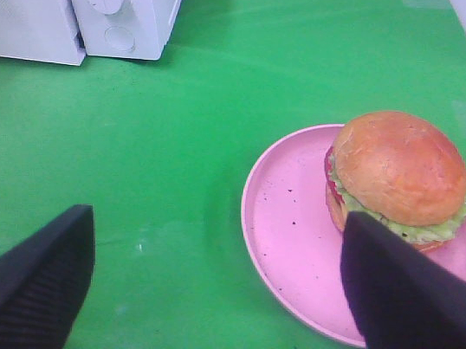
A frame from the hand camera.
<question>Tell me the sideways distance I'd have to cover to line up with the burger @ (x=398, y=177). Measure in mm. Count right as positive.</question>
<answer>142</answer>
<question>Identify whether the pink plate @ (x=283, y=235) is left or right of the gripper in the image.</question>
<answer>right</answer>
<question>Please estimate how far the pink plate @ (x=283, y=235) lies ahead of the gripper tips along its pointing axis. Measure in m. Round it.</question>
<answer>0.24</answer>
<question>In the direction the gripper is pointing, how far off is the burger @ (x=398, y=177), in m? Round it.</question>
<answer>0.20</answer>
